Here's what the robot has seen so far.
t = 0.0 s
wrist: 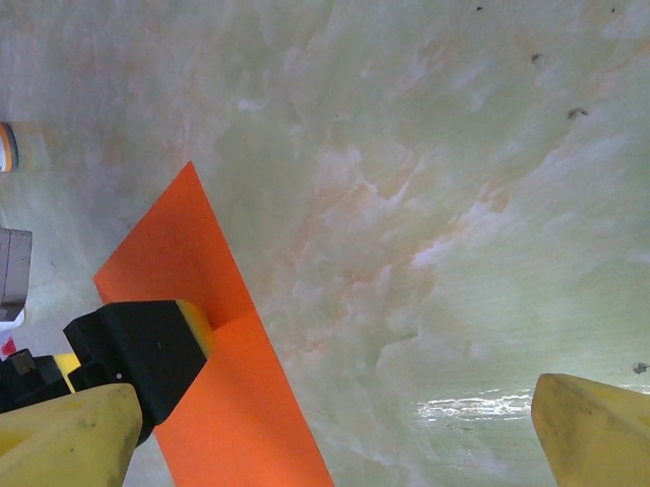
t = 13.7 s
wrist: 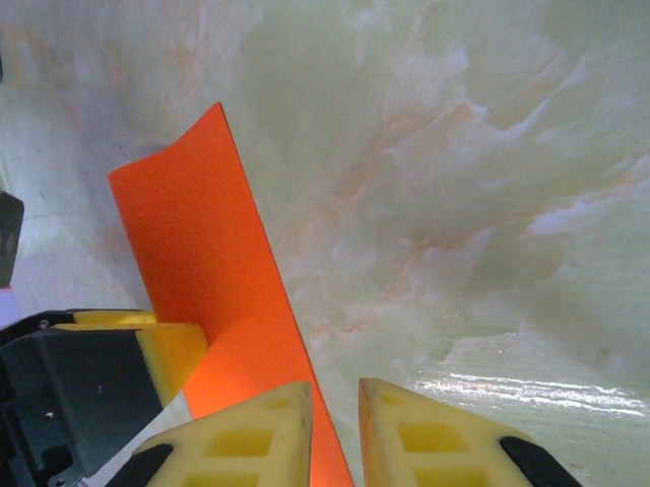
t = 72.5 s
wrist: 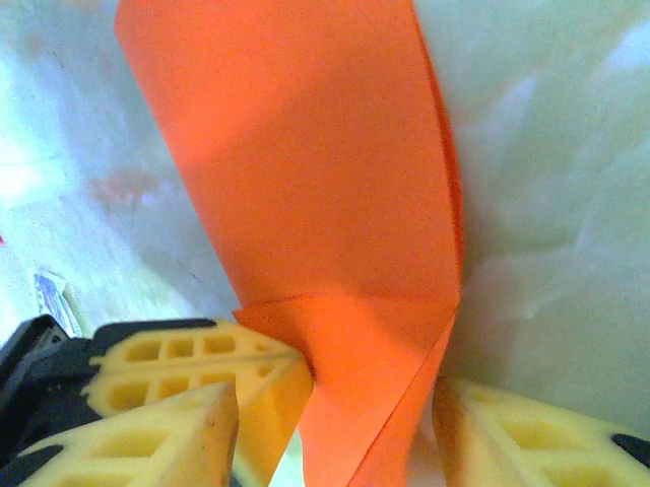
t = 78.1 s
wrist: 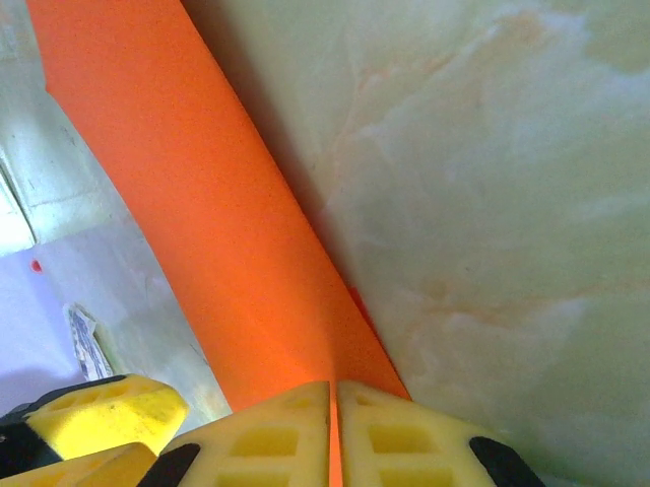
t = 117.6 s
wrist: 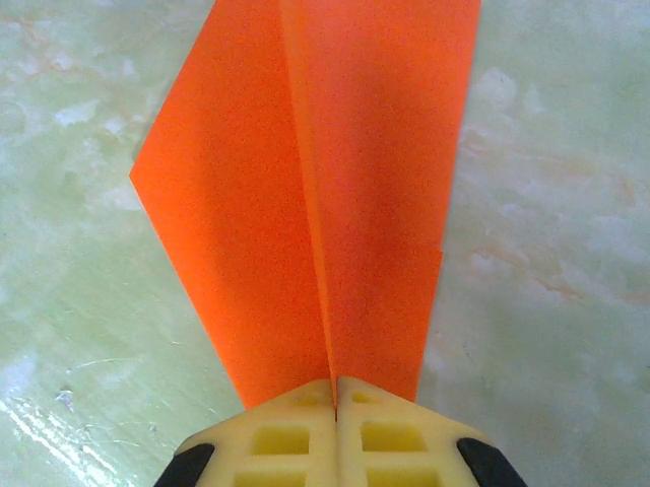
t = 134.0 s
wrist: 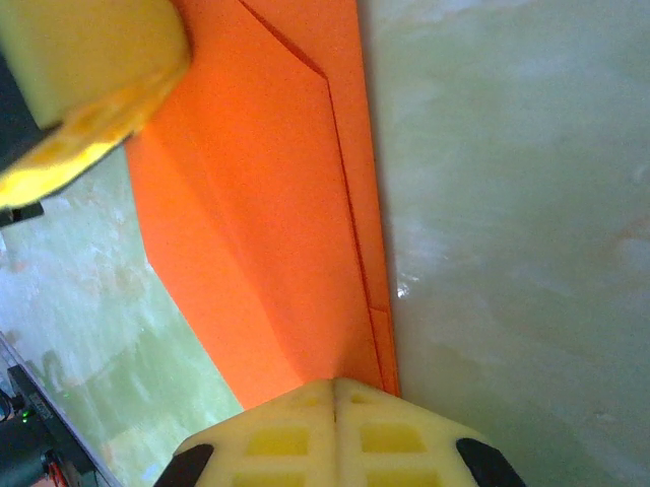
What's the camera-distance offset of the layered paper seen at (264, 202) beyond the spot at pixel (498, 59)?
roughly 3.4 cm
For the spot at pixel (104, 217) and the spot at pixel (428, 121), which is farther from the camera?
the spot at pixel (104, 217)
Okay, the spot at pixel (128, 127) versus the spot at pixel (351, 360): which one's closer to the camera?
the spot at pixel (351, 360)
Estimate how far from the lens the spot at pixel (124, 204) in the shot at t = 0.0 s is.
roughly 28.0 cm
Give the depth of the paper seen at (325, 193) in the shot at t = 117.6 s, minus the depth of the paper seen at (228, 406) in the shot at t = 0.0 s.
-12.5 cm
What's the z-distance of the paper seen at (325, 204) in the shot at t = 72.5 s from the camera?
roughly 10.3 cm
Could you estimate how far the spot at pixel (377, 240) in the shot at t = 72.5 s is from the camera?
roughly 9.6 cm
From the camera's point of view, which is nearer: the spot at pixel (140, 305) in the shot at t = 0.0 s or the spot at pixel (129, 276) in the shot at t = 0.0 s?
the spot at pixel (140, 305) in the shot at t = 0.0 s
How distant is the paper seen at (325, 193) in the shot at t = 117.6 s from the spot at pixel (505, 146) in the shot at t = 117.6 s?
roughly 6.3 cm
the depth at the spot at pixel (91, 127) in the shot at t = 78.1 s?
roughly 15.2 cm
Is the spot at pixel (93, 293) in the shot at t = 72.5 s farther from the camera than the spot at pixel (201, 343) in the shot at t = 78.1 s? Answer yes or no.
yes
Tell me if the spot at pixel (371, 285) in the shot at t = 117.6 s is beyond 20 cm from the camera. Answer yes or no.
no
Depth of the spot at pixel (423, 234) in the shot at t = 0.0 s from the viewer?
roughly 14.1 cm
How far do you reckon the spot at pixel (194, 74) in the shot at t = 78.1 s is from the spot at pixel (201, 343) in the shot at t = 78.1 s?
roughly 10.6 cm
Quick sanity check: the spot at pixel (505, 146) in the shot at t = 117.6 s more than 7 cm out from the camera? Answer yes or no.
yes
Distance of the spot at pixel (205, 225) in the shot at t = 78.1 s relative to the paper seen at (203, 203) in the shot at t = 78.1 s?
roughly 0.7 cm
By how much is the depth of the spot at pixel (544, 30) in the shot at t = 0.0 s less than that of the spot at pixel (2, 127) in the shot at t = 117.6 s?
2.5 cm
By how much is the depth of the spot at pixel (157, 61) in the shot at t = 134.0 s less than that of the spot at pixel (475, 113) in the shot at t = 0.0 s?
3.3 cm
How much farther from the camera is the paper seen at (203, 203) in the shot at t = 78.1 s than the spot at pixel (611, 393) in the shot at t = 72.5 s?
3.6 cm
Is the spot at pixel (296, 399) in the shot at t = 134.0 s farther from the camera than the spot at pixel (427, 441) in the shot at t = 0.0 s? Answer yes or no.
no
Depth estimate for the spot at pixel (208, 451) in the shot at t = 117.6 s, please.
roughly 6.2 cm
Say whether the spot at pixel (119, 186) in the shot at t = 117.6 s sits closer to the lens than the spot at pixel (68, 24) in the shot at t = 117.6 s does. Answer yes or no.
yes
